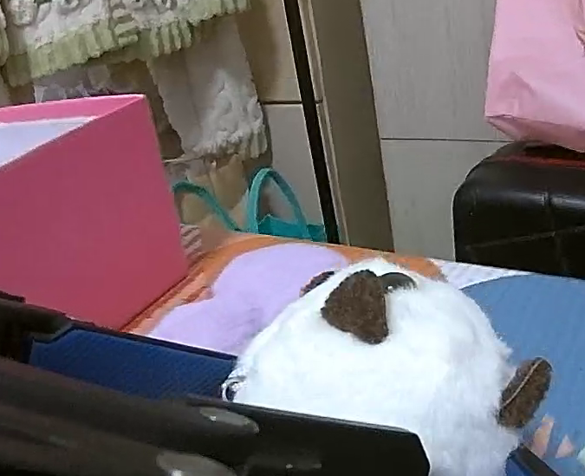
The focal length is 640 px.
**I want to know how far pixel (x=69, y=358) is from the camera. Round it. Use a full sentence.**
Looking through the camera, pixel (x=69, y=358) is about 14 cm away.

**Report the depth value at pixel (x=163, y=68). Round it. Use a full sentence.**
Pixel (x=163, y=68) lies at roughly 120 cm from the camera.

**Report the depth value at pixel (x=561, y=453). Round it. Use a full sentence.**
The camera sees pixel (x=561, y=453) at a depth of 20 cm.

